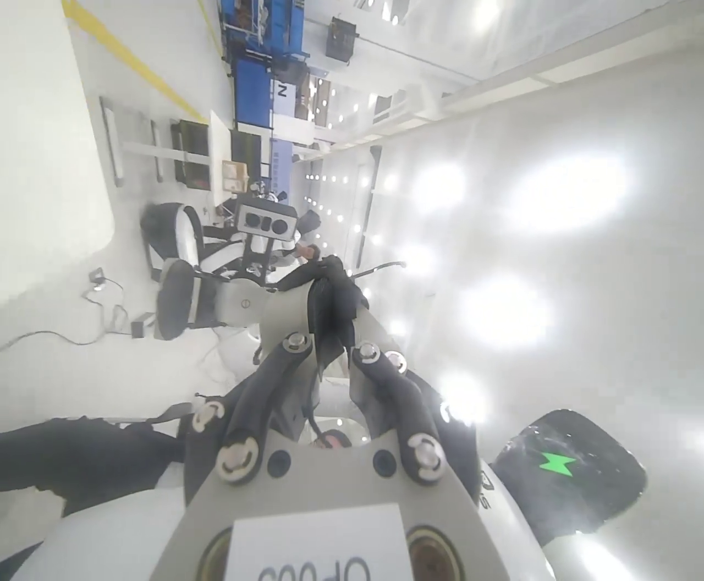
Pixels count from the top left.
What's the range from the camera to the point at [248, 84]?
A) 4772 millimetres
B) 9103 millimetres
A) 4772 millimetres
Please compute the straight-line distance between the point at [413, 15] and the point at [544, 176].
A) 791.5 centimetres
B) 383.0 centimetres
B) 383.0 centimetres
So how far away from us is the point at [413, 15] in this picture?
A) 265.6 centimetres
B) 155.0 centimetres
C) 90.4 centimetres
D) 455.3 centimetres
D) 455.3 centimetres
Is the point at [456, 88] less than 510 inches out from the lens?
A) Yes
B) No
A) Yes
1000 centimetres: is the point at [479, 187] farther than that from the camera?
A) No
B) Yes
A) No
